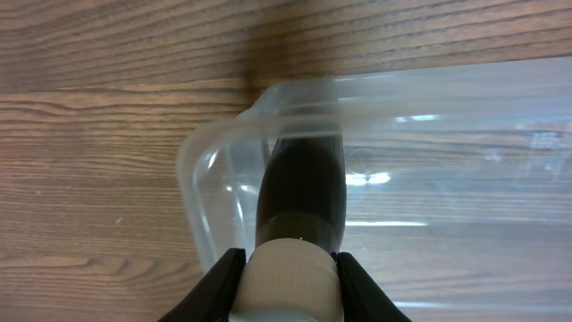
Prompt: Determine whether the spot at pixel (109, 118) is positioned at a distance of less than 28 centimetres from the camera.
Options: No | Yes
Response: Yes

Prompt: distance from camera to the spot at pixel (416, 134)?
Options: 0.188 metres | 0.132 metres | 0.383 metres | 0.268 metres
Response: 0.188 metres

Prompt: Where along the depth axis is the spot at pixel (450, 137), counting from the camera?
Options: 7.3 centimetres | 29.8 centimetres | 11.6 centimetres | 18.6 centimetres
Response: 18.6 centimetres

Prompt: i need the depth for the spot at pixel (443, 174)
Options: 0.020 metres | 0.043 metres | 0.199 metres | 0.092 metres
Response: 0.199 metres

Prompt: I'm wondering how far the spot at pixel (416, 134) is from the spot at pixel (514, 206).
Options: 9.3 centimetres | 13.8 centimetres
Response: 9.3 centimetres

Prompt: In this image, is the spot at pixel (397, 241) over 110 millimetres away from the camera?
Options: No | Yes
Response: Yes

